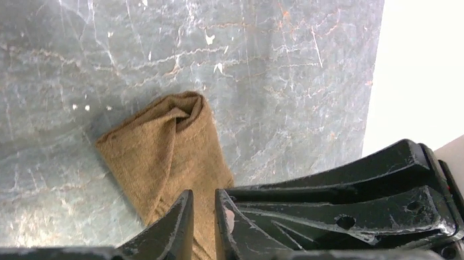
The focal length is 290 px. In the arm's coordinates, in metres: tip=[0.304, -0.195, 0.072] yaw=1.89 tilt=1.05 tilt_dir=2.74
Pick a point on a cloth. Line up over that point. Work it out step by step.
Cloth: pixel (160, 150)
Spot straight below the gripper: (147, 181)
Error right in the picture ≈ 0.007 m
Error up in the picture ≈ 0.020 m
Picture right, in the arm's axes = (cos(yaw), sin(yaw)) = (cos(1.89), sin(1.89)) = (-0.314, 0.949)
Picture up, in the arm's axes = (-sin(yaw), cos(yaw)) = (-0.949, -0.314)
Move = error right * picture right + error up * picture up = 0.007 * (-0.314, 0.949) + 0.020 * (-0.949, -0.314) = (-0.021, 0.000) m
Target = tip + move = (0.304, -0.195) + (-0.021, 0.000) = (0.283, -0.195) m
Length of the move = sqrt((-0.021)^2 + 0.000^2) = 0.021 m
Lined up to begin with (within 0.02 m)? 0.021 >= 0.02, so no
